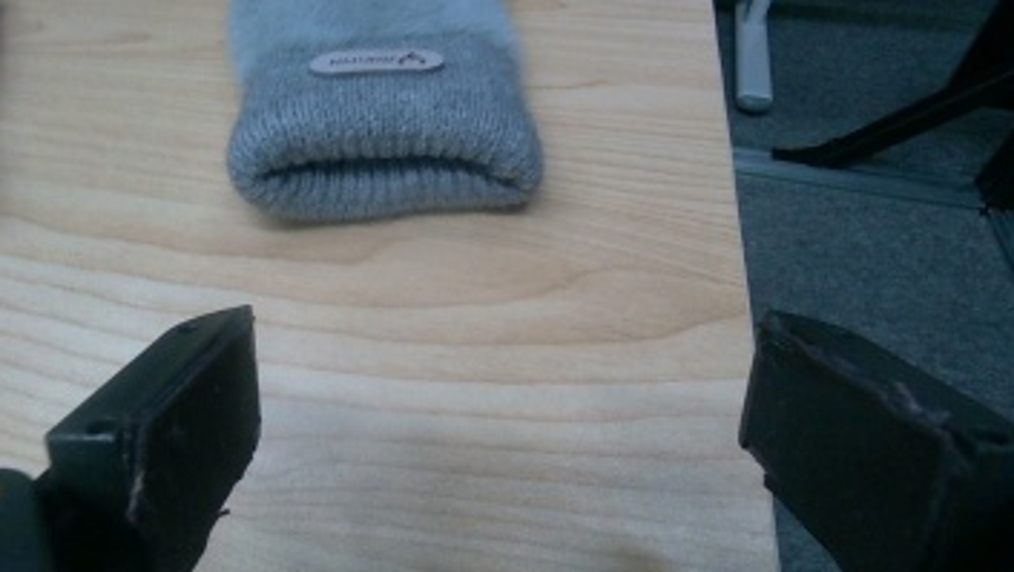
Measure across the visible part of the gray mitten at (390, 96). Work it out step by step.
Physical span: about 7.6 cm
Edges: (245, 96), (521, 96)
Span in the image = 521 - 245 = 276 px
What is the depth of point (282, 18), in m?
0.206
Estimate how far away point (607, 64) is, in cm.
23.7
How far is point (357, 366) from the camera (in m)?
0.146
